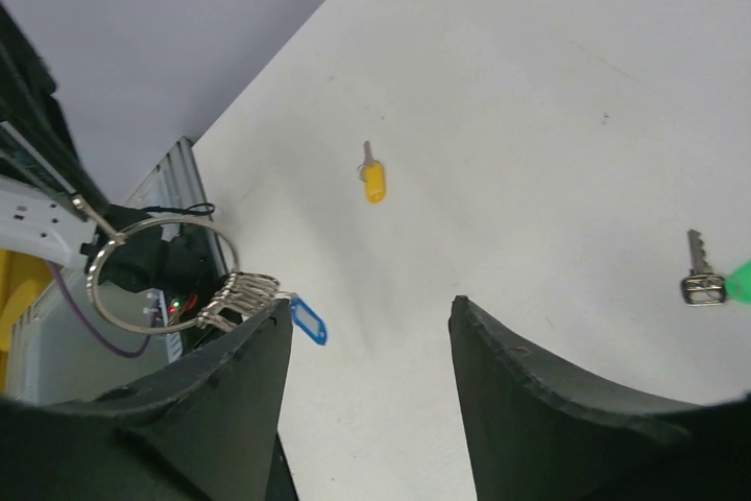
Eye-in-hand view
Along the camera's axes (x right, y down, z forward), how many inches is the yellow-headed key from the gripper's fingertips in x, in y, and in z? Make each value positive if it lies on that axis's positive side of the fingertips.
0.0, -4.4, 13.2

